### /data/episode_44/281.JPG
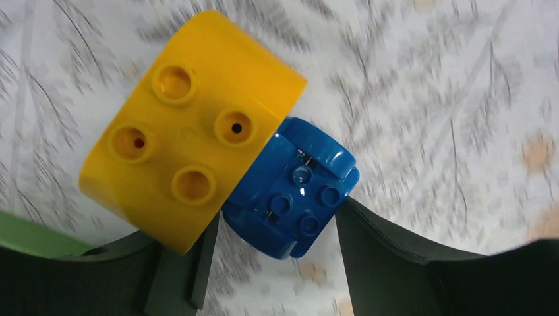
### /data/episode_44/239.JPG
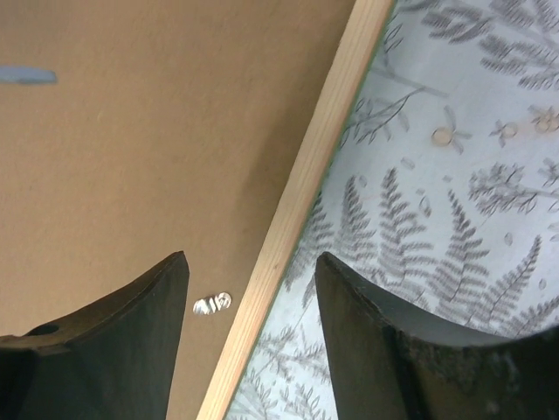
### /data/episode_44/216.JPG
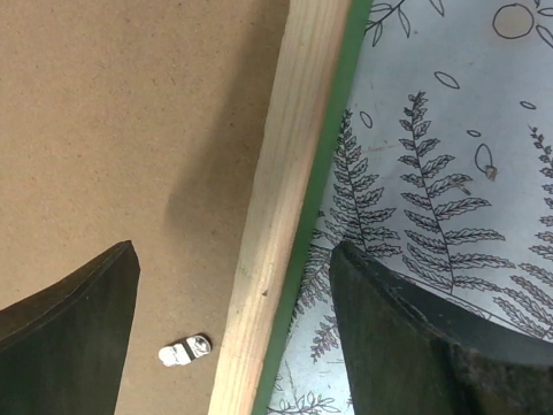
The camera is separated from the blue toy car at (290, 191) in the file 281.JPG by 11.3 cm.
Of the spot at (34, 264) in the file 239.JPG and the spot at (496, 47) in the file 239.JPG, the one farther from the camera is the spot at (34, 264) in the file 239.JPG.
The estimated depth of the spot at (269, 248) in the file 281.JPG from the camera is 11.5 cm.
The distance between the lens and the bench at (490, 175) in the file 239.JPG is 18.2 cm.
